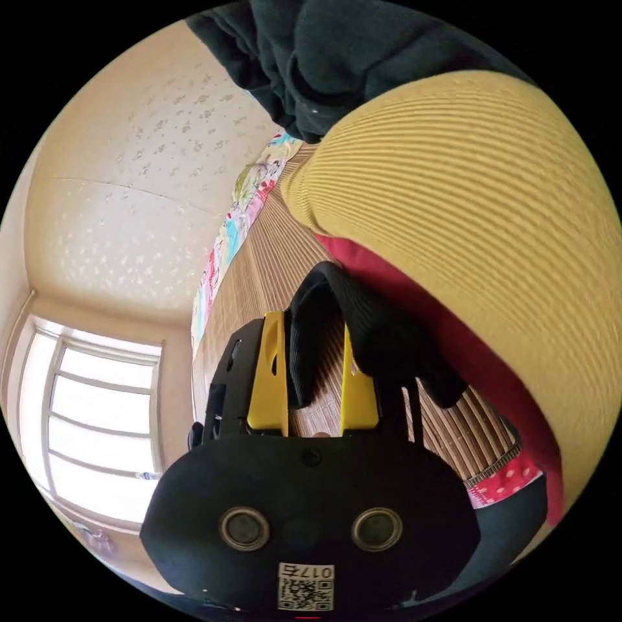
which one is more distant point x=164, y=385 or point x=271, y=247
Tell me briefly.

Point x=164, y=385, it's more distant.

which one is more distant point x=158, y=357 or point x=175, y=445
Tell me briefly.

Point x=158, y=357, it's more distant.

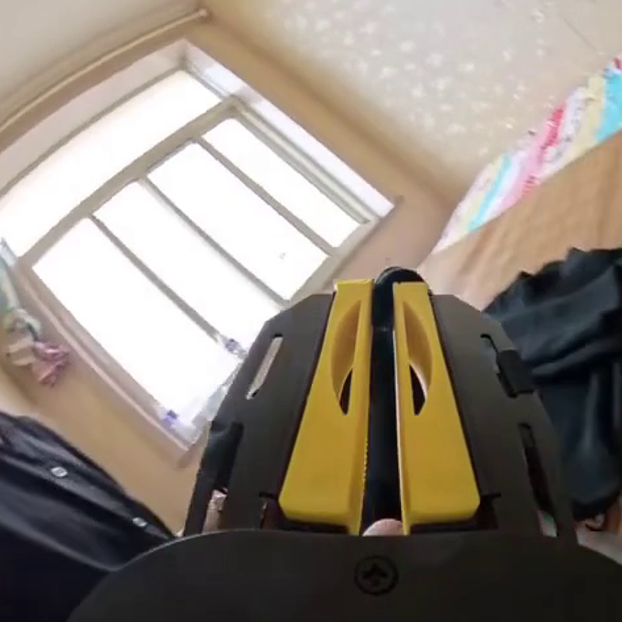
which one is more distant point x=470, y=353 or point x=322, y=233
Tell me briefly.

Point x=322, y=233, it's more distant.

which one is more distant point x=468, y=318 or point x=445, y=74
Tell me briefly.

Point x=445, y=74, it's more distant.

